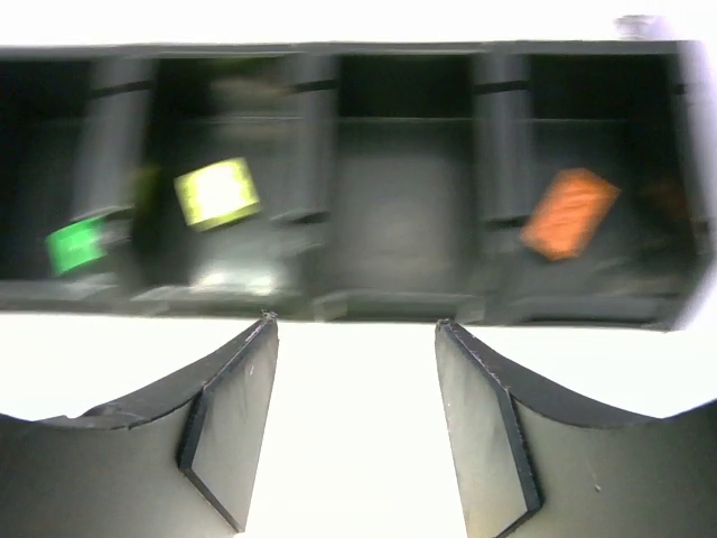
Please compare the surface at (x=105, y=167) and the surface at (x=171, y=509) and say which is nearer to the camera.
surface at (x=171, y=509)
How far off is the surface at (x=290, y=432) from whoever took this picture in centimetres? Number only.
30.7
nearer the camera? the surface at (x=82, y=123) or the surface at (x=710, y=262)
surface at (x=710, y=262)
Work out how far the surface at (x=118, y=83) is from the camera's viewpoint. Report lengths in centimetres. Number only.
28.8
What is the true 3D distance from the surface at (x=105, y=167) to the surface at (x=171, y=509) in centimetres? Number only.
26.2
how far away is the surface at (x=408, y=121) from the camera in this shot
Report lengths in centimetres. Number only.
35.5
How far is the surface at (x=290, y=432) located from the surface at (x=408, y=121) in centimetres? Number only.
25.3
